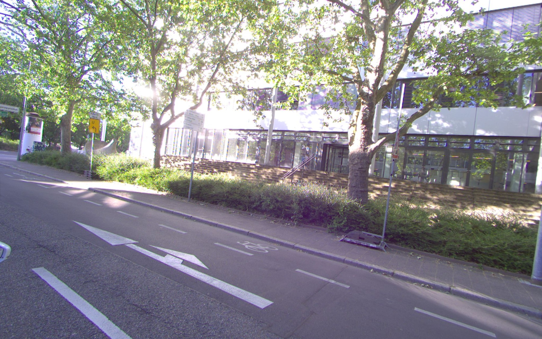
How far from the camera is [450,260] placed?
6695 millimetres

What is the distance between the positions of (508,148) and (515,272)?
18913mm

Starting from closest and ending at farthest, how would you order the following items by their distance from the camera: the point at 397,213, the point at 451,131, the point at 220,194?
the point at 397,213 → the point at 220,194 → the point at 451,131

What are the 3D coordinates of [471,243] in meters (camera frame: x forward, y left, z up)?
(6.64, -4.75, -1.51)

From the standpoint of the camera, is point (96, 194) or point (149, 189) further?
point (149, 189)

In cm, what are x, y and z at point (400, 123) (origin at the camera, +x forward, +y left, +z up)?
(691, -317, 128)

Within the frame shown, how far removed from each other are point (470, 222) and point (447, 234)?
1143 millimetres

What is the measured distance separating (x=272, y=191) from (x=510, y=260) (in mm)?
6480

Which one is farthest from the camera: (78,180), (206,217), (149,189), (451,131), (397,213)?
(451,131)

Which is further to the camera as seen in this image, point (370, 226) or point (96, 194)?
point (96, 194)

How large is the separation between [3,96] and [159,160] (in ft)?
130

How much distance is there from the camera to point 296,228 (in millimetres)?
8624

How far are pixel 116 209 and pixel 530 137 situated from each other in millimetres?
20917

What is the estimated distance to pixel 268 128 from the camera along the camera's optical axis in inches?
805

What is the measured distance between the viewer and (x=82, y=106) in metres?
20.7

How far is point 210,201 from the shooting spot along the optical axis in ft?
35.8

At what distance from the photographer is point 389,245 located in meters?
7.41

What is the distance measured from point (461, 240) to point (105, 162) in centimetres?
1647

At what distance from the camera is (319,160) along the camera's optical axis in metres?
22.7

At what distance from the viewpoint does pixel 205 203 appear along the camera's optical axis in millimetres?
11077

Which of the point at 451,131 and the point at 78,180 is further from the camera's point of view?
the point at 451,131

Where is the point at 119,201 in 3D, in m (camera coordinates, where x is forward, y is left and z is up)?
(10.13, 5.57, -0.85)

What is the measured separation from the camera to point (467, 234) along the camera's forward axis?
704 centimetres
